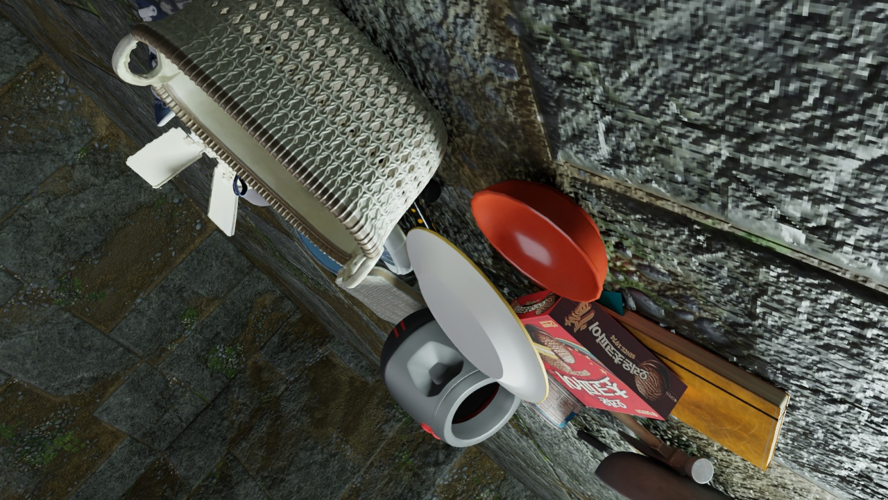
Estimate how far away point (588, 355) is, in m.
0.58
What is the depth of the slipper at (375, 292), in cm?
98.0
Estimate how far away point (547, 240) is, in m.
0.47
